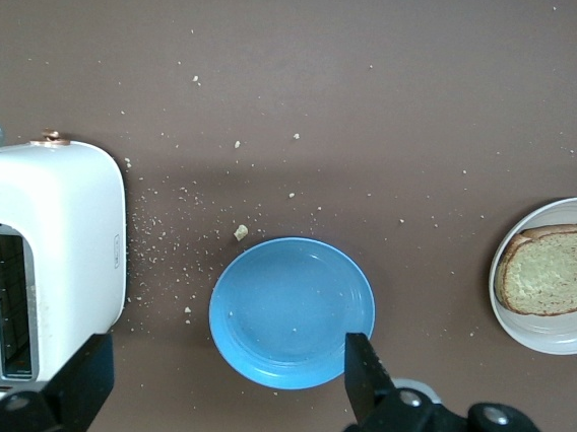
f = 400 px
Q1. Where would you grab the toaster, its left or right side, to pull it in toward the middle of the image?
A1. right

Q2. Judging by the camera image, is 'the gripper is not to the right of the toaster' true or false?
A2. false

